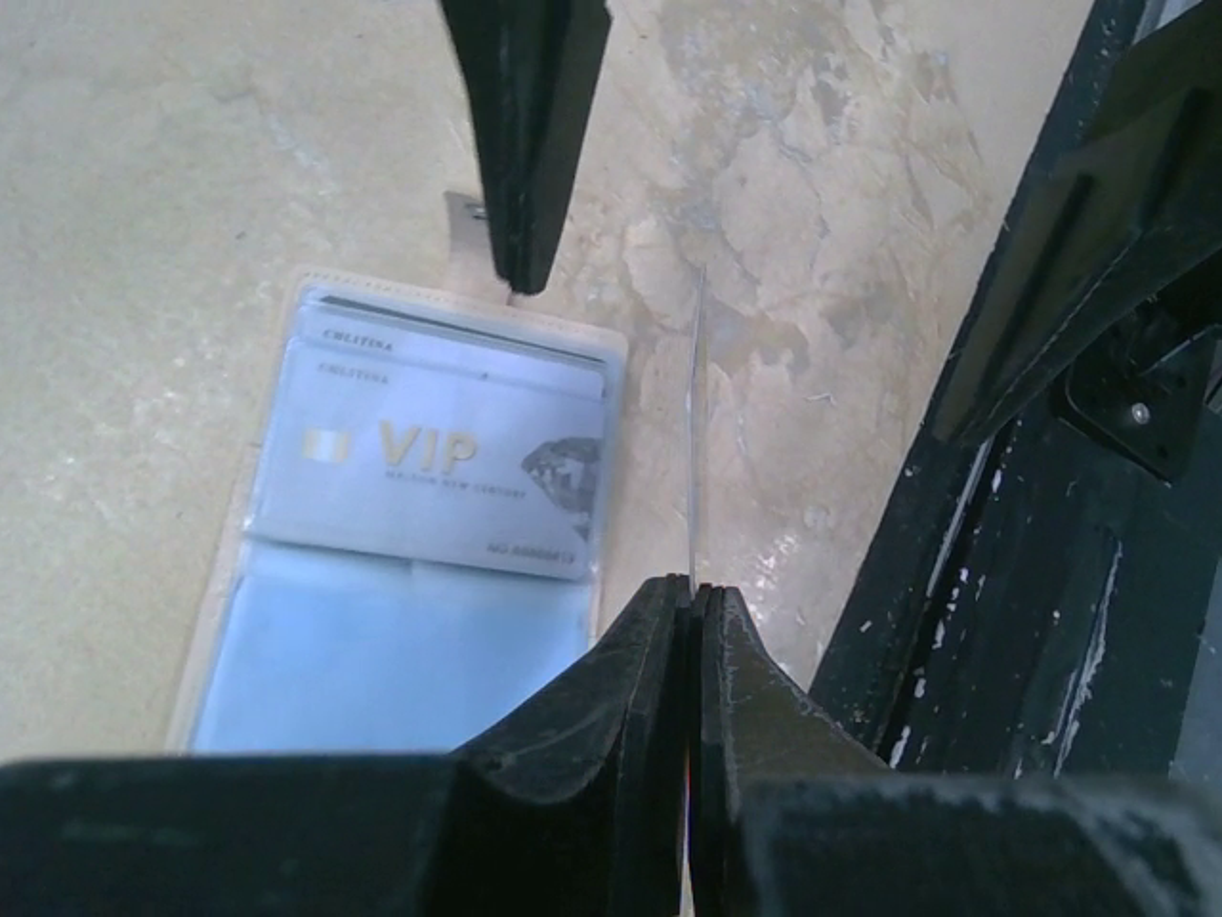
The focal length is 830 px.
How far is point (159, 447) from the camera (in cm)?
22.1
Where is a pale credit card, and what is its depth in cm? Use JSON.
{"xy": [430, 463], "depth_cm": 23.2}
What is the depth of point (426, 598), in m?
0.228
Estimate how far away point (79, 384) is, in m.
0.218
